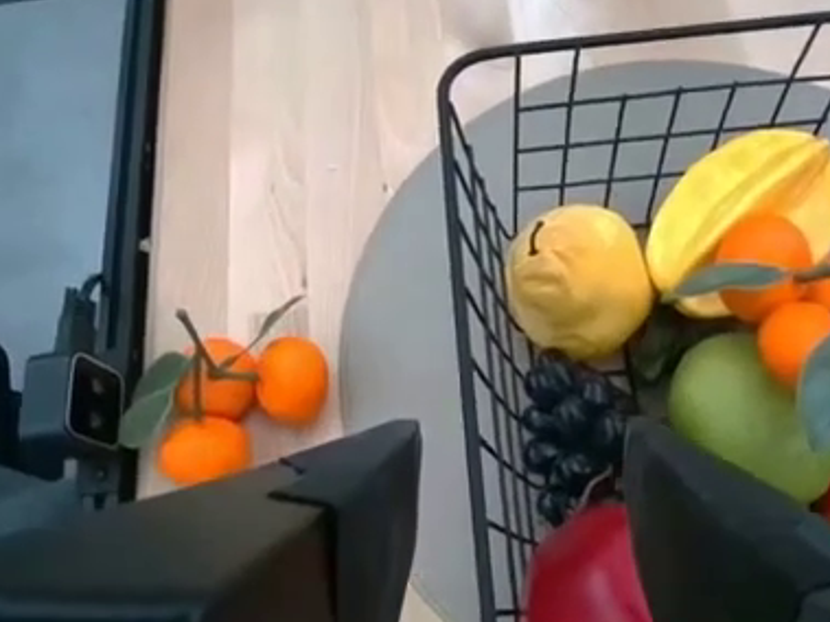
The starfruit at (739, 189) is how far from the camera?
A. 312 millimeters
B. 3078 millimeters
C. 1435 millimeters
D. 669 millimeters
A.
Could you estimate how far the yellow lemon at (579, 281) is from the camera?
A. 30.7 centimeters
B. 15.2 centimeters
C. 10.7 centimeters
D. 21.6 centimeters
A.
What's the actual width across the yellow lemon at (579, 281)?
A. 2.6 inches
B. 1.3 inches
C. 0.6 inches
A.
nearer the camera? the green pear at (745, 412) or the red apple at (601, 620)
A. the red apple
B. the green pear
A.
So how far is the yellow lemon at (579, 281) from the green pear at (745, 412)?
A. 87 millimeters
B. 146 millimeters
A.
